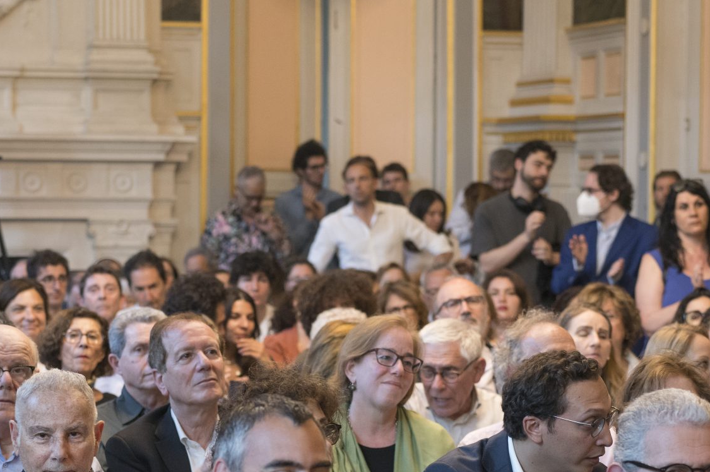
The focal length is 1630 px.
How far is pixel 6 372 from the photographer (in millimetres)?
4040

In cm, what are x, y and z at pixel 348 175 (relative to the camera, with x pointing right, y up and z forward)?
(-4, 33, 904)

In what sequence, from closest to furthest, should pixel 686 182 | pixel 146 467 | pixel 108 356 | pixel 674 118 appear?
pixel 146 467 < pixel 108 356 < pixel 686 182 < pixel 674 118

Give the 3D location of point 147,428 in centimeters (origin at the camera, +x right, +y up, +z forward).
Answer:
(-51, -47, 397)

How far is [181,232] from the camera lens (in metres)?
11.1

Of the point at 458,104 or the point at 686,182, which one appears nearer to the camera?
the point at 686,182

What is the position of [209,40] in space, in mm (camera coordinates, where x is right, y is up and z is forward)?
(-998, 1340, 11284)

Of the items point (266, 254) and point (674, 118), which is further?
point (674, 118)

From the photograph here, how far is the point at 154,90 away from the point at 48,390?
7839mm

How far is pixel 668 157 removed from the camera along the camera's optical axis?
1024 centimetres

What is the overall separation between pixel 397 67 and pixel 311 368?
25.4 feet

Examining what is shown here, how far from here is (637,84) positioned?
34.1ft

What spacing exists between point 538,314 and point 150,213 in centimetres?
625

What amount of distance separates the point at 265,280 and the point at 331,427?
3.53 meters

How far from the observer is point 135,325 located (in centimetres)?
464

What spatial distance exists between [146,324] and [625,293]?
1677 mm

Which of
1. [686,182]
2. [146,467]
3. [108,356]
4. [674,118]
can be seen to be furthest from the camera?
[674,118]

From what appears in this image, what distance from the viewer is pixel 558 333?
4.21 m

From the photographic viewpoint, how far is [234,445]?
257 centimetres

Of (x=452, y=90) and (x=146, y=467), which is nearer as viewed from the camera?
(x=146, y=467)

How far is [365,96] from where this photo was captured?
1195 centimetres

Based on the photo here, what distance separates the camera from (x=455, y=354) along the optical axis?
4.37 m

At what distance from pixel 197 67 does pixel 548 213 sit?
3739mm
